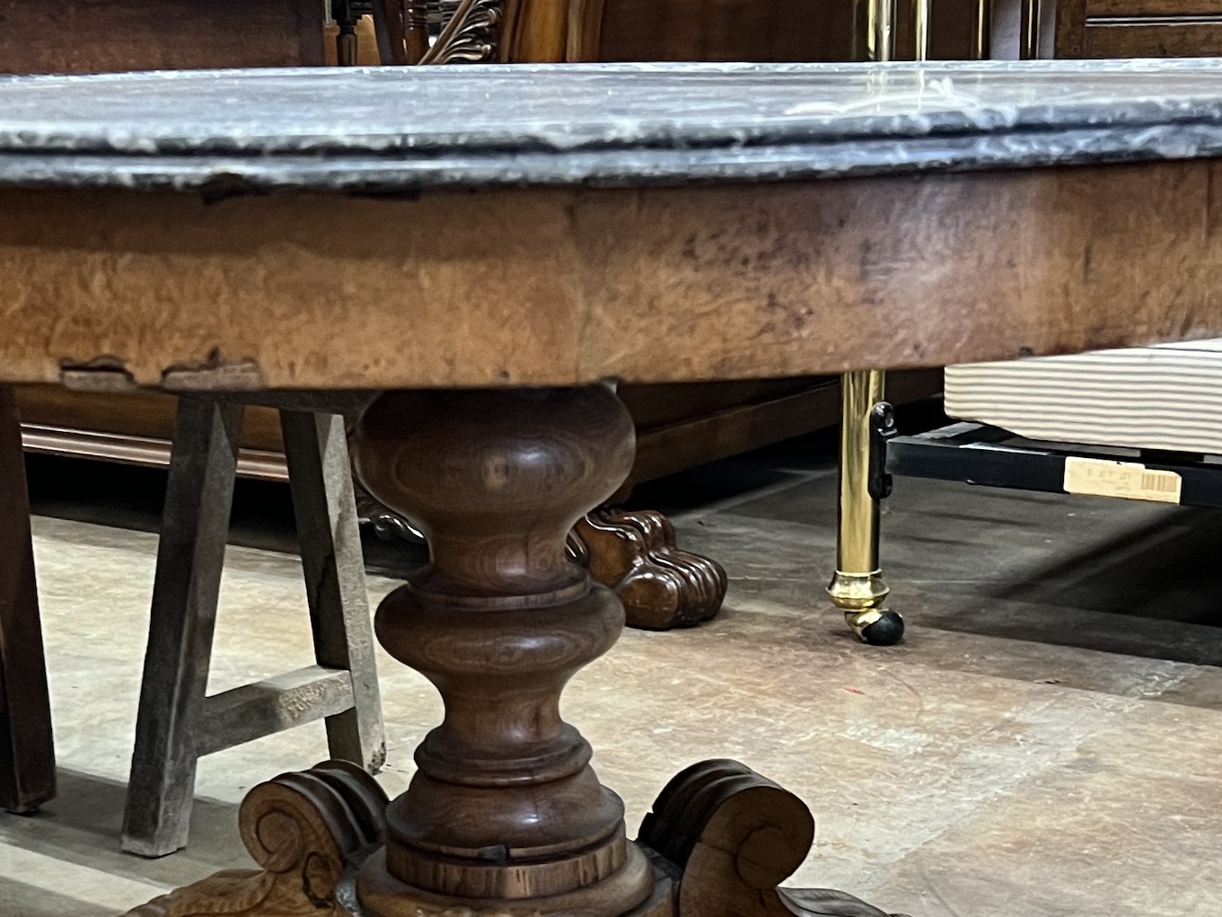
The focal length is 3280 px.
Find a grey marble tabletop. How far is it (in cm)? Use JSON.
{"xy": [480, 123], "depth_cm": 127.0}
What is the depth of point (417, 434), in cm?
165.0
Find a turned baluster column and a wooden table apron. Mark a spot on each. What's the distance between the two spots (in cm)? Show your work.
Turned baluster column: at (502, 654), depth ≈ 175.3 cm
Wooden table apron: at (486, 267), depth ≈ 128.8 cm
Difference in the image plane ≈ 14.0 cm
Depth difference = 175.3 - 128.8 = 46.5 cm
Total distance = sqrt(difference in the image plane^2 + depth difference^2) = sqrt(14.0^2 + 46.5^2) = 48.6 cm
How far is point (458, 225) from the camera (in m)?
1.283
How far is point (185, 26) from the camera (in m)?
2.363
